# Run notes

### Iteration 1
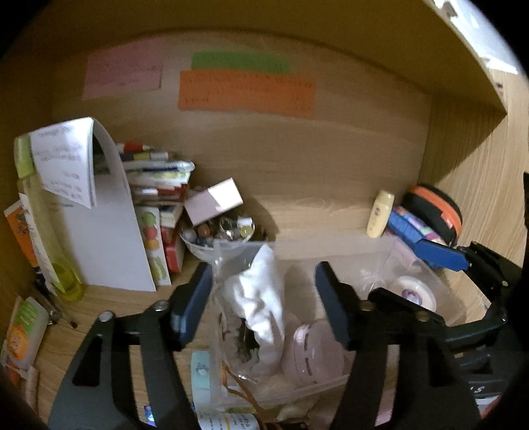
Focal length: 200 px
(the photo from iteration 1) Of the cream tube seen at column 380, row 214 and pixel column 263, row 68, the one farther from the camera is the cream tube seen at column 380, row 214.

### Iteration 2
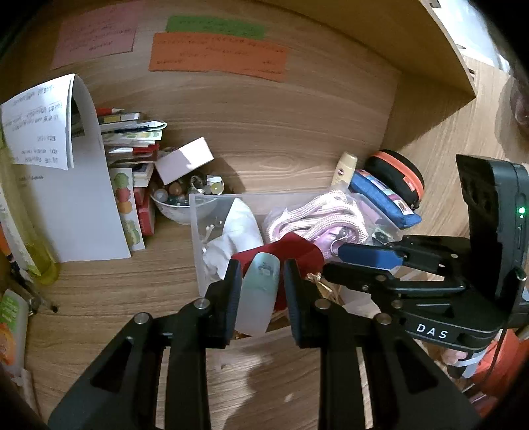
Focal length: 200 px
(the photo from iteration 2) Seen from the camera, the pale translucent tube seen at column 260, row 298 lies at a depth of 12 cm.
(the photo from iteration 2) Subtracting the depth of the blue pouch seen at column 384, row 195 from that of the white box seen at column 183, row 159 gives -12 cm.
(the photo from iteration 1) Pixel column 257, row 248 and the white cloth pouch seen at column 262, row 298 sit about 9 cm from each other.
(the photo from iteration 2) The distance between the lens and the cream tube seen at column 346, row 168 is 39 cm.
